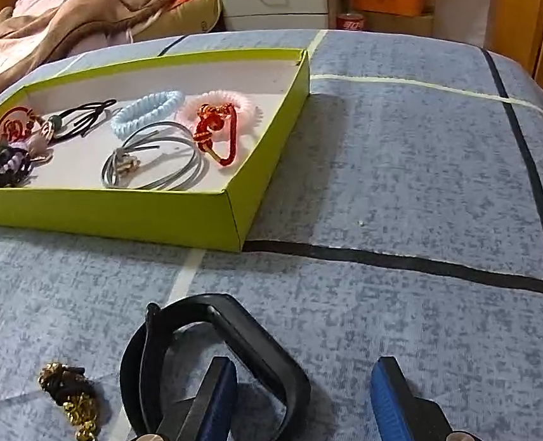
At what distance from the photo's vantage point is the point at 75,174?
0.224 meters

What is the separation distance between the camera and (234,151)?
0.198m

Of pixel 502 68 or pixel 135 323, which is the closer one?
pixel 135 323

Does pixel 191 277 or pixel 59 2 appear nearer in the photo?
pixel 191 277

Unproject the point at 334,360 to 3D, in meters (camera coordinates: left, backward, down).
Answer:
(-0.021, -0.122, 0.046)

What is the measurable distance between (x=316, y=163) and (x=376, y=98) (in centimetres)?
8.3

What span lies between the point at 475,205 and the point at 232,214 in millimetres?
110

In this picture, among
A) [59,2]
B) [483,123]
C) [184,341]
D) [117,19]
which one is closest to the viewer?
[184,341]

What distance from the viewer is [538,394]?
9.9cm

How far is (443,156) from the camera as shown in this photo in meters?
0.193

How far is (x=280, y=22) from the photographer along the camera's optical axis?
126.5cm

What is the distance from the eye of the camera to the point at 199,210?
0.148 meters

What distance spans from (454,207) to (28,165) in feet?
0.887

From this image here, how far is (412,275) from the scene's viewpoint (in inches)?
5.55

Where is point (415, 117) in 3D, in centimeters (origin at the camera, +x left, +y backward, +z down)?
(-8.7, -22.4, -6.6)

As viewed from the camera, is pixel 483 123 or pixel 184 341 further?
pixel 483 123

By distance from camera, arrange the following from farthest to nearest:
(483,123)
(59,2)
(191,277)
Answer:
(59,2)
(483,123)
(191,277)

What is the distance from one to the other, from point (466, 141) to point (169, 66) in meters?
0.209

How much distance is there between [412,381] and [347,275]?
0.158 ft

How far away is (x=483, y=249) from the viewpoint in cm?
14.5

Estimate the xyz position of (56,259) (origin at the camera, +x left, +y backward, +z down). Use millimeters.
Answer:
(109, -175, 16)

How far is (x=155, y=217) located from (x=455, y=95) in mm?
213

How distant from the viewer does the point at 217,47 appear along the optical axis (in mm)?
345
